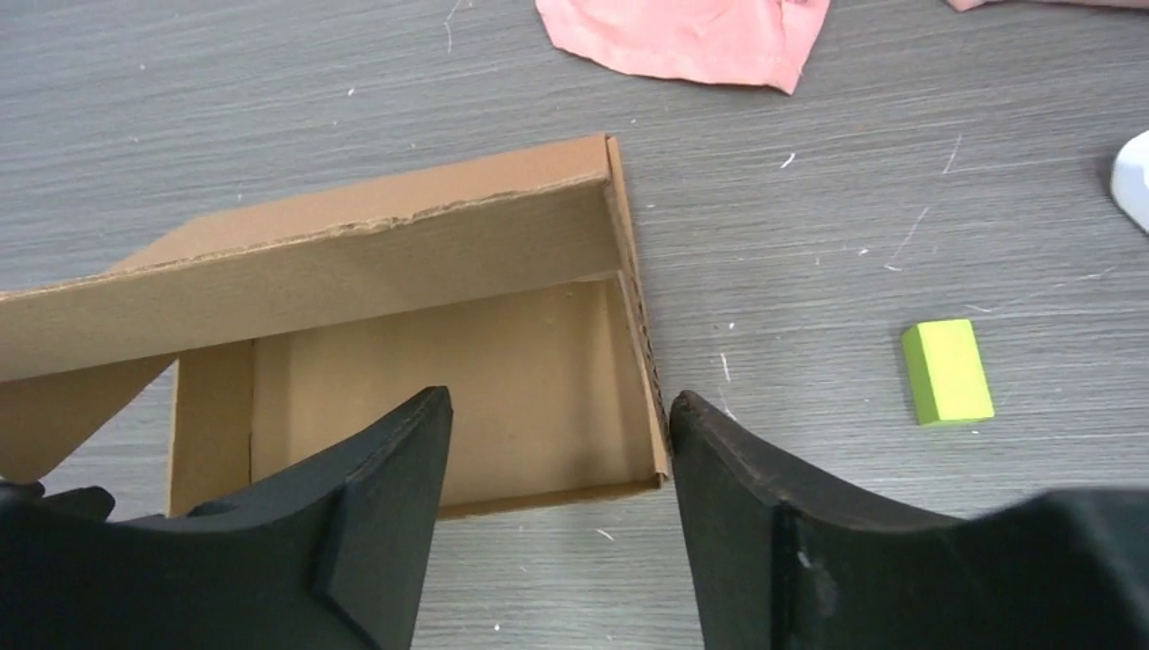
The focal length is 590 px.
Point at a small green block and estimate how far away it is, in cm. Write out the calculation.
Location: (939, 344)
Edges: (936, 321), (957, 423)
Size in pixels = sqrt((957 - 936)^2 + (423 - 321)^2) = 104 px
Actual size: about 5.1 cm
Distance = focal length * actual size / size in pixels = 590 * 5.1 / 104 = 28.9 cm
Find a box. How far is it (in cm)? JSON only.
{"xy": [324, 301], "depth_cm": 15.3}
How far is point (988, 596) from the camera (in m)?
0.043
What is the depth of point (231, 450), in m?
0.350
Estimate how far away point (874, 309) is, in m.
0.326
